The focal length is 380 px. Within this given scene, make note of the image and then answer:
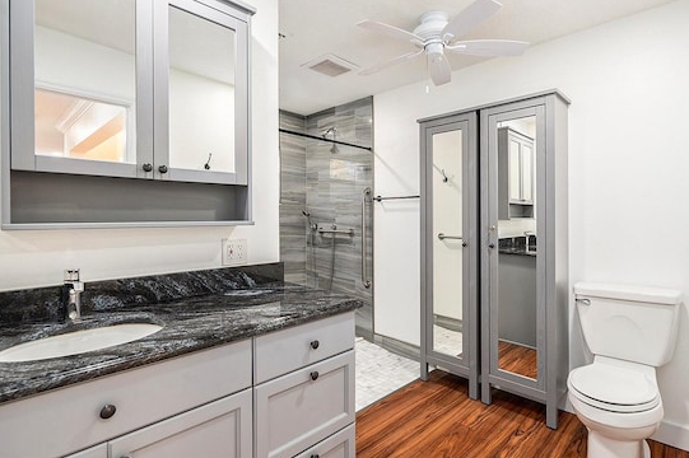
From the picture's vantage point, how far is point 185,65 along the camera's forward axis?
1.62 meters

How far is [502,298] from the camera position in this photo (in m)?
2.48

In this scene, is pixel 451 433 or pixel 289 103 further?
pixel 289 103

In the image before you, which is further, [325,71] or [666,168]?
[325,71]

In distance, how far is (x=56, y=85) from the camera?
1.33 meters

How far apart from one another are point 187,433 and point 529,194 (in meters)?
2.16

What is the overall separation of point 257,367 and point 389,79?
2690 mm

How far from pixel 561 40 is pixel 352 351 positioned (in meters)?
2.41

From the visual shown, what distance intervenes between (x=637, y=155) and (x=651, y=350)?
110 centimetres

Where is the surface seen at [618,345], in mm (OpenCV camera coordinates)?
(1540, 652, 2073)

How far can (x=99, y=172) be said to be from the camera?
141cm

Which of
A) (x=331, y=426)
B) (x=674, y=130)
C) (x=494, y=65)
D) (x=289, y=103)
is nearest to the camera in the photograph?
(x=331, y=426)

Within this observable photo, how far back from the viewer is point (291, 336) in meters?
1.39

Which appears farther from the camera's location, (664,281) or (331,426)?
(664,281)

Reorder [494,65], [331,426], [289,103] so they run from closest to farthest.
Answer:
[331,426], [494,65], [289,103]

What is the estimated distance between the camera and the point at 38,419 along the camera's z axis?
91cm

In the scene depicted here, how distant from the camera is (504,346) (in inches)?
98.2

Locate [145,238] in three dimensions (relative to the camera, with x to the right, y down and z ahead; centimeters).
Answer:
(-83, 4, 161)

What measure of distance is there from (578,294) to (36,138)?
8.83 ft

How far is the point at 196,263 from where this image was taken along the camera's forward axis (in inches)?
69.6

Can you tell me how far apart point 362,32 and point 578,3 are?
1248mm

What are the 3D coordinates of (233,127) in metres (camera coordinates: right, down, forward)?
(-0.51, -0.48, 1.76)

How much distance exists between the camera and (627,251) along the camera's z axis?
2192 mm
